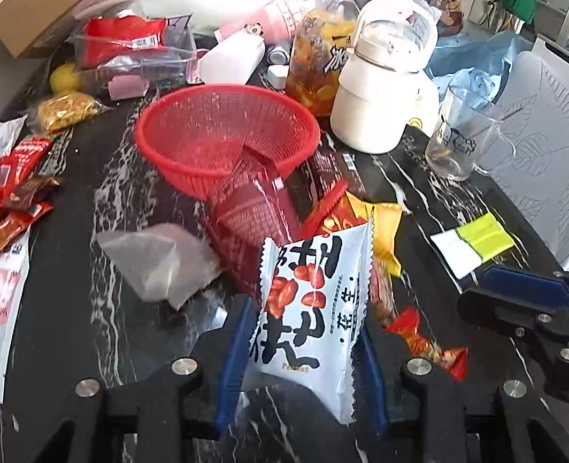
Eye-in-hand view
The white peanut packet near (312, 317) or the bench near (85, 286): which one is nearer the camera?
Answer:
the white peanut packet
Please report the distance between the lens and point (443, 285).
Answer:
Estimated at 279 mm.
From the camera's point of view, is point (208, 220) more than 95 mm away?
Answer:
yep
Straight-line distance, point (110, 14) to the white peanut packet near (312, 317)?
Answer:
It comes to 601 mm.
